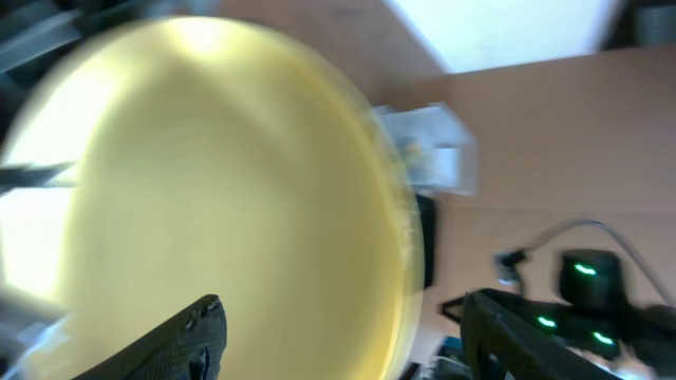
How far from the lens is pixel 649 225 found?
0.795 m

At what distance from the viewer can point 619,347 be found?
1.308ft

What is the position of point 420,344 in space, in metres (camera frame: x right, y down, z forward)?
(0.198, 0.380, 0.844)

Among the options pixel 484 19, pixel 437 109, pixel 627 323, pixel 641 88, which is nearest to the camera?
pixel 627 323

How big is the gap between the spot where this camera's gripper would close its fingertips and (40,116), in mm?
182

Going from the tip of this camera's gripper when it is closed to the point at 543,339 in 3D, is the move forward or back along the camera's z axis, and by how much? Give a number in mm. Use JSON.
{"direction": "back", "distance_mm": 29}

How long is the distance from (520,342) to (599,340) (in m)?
0.455

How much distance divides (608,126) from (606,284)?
0.619 meters

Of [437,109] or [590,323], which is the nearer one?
[590,323]

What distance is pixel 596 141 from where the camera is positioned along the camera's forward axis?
2.790 feet

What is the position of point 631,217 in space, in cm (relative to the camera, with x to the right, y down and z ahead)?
(69.6, 6.5, 81.3)

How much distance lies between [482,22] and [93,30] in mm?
725

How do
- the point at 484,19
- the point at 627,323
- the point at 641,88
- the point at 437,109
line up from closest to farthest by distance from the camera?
the point at 627,323 < the point at 437,109 < the point at 484,19 < the point at 641,88

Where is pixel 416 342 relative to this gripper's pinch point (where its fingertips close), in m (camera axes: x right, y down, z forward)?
(0.185, 0.334, 0.733)

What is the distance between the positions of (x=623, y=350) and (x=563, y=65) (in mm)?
756

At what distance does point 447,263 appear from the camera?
1.042 metres

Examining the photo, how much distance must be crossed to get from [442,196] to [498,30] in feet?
1.562

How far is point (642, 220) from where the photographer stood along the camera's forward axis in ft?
2.628

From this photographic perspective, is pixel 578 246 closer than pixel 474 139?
Yes

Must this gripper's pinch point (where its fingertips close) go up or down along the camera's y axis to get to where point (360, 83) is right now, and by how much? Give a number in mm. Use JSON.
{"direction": "up", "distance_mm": 197}

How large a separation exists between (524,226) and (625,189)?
24.0cm

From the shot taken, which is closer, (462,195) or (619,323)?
(619,323)

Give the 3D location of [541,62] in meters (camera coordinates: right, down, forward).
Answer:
(0.541, -0.346, 0.917)

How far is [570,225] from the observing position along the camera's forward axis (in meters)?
0.878

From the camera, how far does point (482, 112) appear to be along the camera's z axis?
3.271ft

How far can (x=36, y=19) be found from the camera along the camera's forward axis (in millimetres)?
177

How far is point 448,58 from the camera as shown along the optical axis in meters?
0.917
